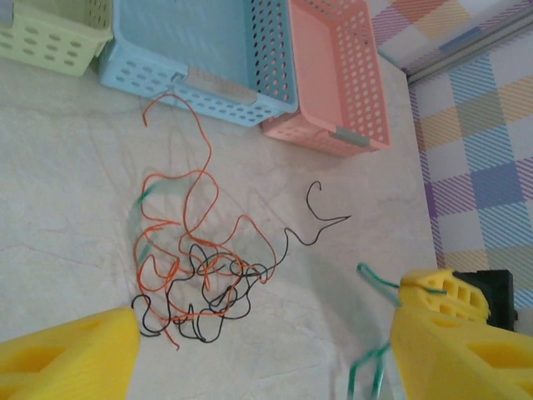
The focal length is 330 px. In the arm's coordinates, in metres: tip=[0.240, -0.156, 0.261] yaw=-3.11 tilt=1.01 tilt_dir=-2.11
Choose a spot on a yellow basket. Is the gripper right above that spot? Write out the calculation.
Yellow basket: at (56, 35)
Where the gripper would land: (71, 318)
Gap right in the image ≈ -0.059 m
Gap up in the image ≈ 0.204 m
Image right, in the arm's axes = (cos(yaw), sin(yaw)) = (cos(-3.11), sin(-3.11)) = (-1.000, -0.032)
Image up, in the arm's axes = (-sin(yaw), cos(yaw)) = (0.032, -1.000)
Move = gap right · image right + gap up · image up = -0.059 · (-1.000, -0.032) + 0.204 · (0.032, -1.000) = (0.066, -0.202) m
New position = tip + move = (0.240, -0.156) + (0.066, -0.202) = (0.306, -0.358) m
Distance to move = √(0.066² + (-0.202)²) = 0.213 m
Lined up (within 0.02 m)? 0.213 ≥ 0.02, so no
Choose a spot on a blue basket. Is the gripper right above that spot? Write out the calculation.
Blue basket: at (219, 53)
Where the gripper would land: (71, 318)
Gap right in the image ≈ 0.116 m
Gap up in the image ≈ 0.326 m
Image right, in the arm's axes = (cos(yaw), sin(yaw)) = (cos(-3.11), sin(-3.11)) = (-1.000, -0.032)
Image up, in the arm's axes = (-sin(yaw), cos(yaw)) = (0.032, -1.000)
Move = gap right · image right + gap up · image up = 0.116 · (-1.000, -0.032) + 0.326 · (0.032, -1.000) = (-0.106, -0.330) m
New position = tip + move = (0.240, -0.156) + (-0.106, -0.330) = (0.134, -0.486) m
Distance to move = √((-0.106)² + (-0.330)²) = 0.347 m
Lined up (within 0.02 m)? 0.347 ≥ 0.02, so no
